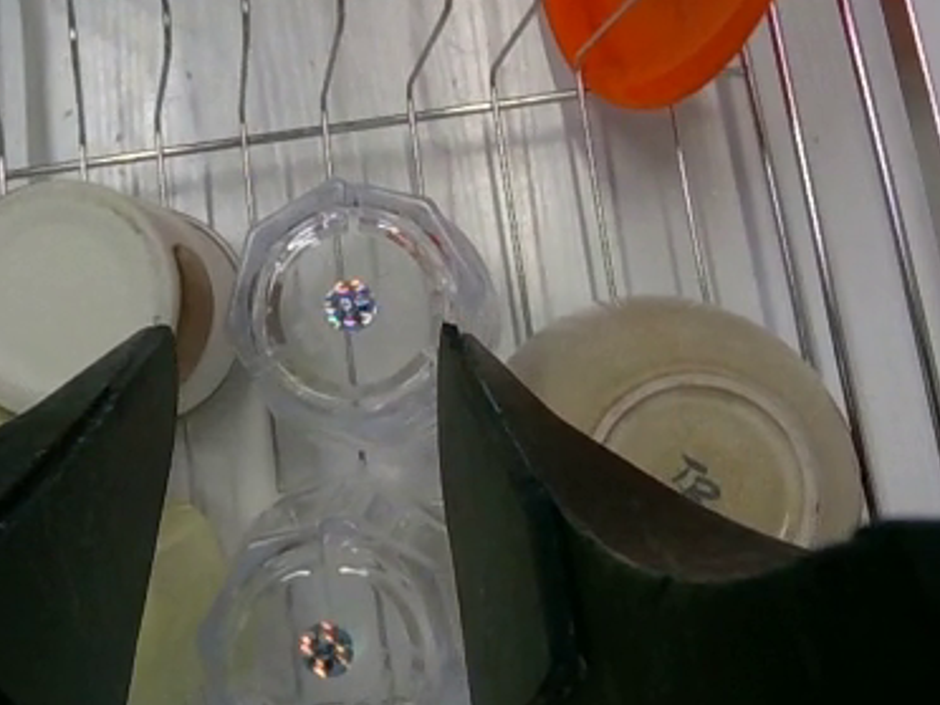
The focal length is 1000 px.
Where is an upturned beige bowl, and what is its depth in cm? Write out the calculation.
Position in the image: (698, 423)
Opposite edges: (570, 316), (863, 500)
Size in pixels = √((863 - 570)² + (500 - 316)²) = 346 px
Real size ≈ 9.1 cm
Distance = focal length · real size / size in pixels = 1000 · 9.1 / 346 = 26.3 cm
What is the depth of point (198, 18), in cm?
39.6
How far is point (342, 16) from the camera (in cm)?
38.7
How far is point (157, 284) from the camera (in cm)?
26.1
